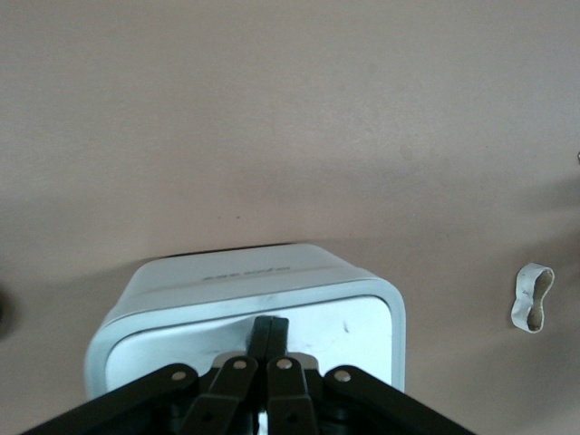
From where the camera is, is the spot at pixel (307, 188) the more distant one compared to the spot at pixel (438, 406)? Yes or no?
no
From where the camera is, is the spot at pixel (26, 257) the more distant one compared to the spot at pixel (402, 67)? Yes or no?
no
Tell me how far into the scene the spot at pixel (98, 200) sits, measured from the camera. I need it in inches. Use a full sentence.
From the viewpoint of this photo, the spot at pixel (98, 200) is 9.3 inches away.
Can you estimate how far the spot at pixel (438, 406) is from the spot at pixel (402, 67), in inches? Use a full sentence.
The real-world distance between the spot at pixel (402, 67) and the spot at pixel (438, 406) is approximately 12.6 inches.
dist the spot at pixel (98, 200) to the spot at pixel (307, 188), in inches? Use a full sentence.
distance from the spot at pixel (98, 200) to the spot at pixel (307, 188) is roughly 5.9 inches
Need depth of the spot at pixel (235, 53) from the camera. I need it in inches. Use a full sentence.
The camera sees the spot at pixel (235, 53) at a depth of 9.7 inches.
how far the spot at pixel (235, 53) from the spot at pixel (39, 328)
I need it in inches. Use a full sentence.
The straight-line distance between the spot at pixel (235, 53) and the spot at pixel (39, 328) is 9.2 inches.
